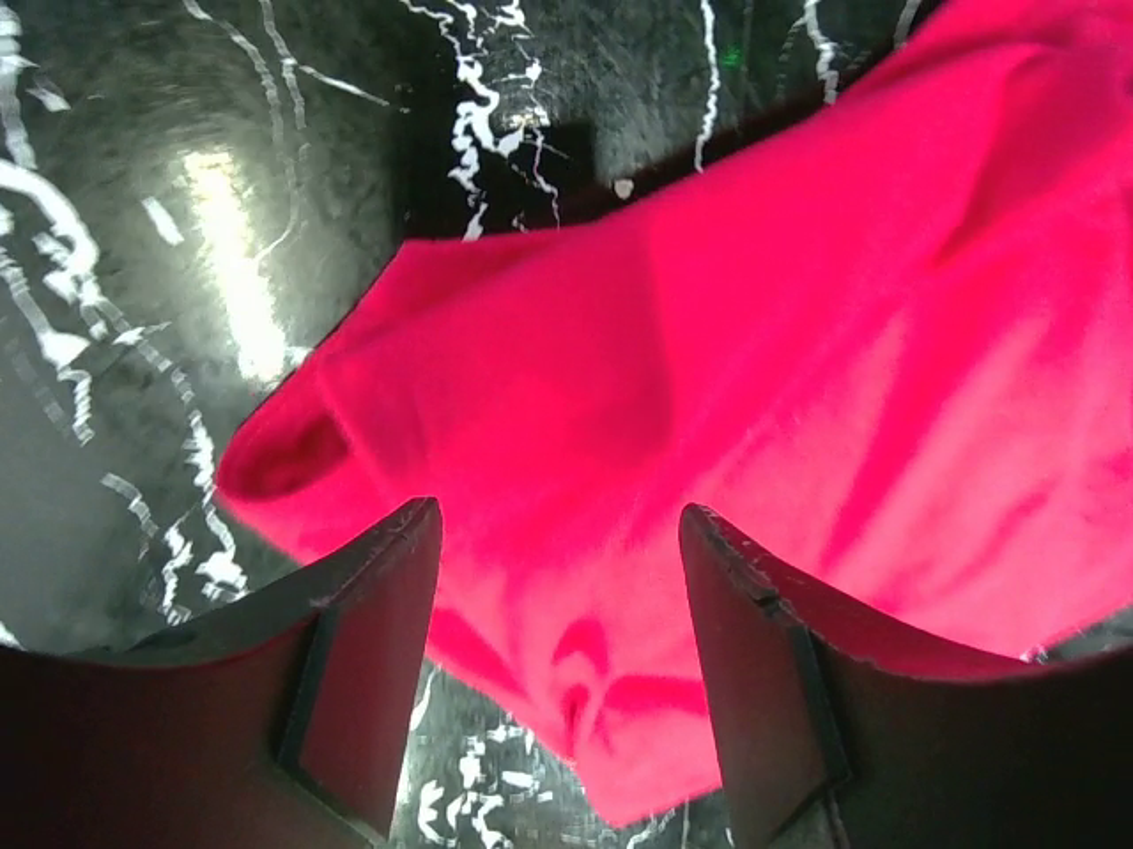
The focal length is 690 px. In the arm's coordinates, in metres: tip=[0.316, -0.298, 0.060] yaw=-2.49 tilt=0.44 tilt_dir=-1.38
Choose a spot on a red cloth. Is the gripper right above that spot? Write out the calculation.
Red cloth: at (852, 340)
Going straight down, the gripper lands at: (542, 469)
Error right in the picture ≈ 0.074 m
Error up in the picture ≈ 0.030 m
Picture right, in the arm's axes = (cos(yaw), sin(yaw)) = (cos(-2.49), sin(-2.49)) = (-0.795, -0.606)
Picture up, in the arm's axes = (-sin(yaw), cos(yaw)) = (0.606, -0.795)
Move = error right × picture right + error up × picture up = 0.074 × (-0.795, -0.606) + 0.030 × (0.606, -0.795) = (-0.041, -0.069) m
Goal = tip + move = (0.316, -0.298) + (-0.041, -0.069) = (0.275, -0.367) m
Length of the move = √((-0.041)² + (-0.069)²) = 0.080 m
Lined up (within 0.02 m)? 0.080 ≥ 0.02, so no
